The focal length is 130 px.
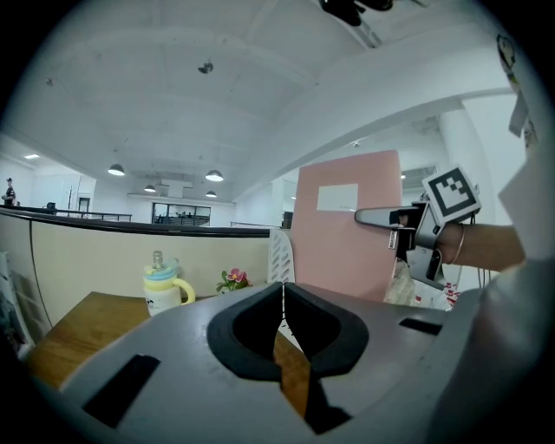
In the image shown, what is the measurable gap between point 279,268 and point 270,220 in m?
2.970

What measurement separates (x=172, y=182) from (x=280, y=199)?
4.457 m

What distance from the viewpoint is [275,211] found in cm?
326.5

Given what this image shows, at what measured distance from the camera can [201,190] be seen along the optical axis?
491.3 cm

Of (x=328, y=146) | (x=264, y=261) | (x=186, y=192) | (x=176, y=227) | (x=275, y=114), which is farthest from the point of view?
(x=186, y=192)

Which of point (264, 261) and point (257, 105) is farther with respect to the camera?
point (257, 105)

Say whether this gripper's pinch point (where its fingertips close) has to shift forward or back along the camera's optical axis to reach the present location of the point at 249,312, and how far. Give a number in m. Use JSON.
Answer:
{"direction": "back", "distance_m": 0.043}

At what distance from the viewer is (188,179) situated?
4.453 m

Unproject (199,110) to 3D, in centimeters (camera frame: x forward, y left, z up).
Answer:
(203.2, 172.2, 233.4)

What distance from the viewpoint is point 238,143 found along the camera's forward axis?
3304 millimetres

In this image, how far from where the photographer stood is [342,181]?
9.73 inches

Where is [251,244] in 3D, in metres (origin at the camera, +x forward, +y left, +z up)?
(0.589, 0.132, -0.113)

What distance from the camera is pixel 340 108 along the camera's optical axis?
1353 mm

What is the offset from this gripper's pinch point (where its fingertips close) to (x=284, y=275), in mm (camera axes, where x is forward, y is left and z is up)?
(217, -3, -93)

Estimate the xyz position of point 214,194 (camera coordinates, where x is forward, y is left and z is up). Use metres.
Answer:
(5.049, 2.702, 1.039)

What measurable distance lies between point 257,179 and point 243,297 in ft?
11.593

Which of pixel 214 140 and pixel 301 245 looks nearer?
pixel 301 245

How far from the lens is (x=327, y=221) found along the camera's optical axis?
25.7 centimetres

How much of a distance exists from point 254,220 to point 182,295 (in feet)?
12.040

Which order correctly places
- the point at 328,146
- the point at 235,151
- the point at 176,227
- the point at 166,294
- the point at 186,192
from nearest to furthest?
the point at 166,294 → the point at 176,227 → the point at 328,146 → the point at 235,151 → the point at 186,192

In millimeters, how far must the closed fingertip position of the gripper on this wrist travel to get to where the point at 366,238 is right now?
165

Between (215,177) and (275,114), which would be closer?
(275,114)

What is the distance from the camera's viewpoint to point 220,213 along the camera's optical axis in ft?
17.100

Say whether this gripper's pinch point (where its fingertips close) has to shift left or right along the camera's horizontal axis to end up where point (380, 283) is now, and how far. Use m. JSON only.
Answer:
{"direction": "right", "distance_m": 0.151}

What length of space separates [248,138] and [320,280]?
12.527ft

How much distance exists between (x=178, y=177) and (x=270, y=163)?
3.966 meters

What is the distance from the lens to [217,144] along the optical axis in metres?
3.128
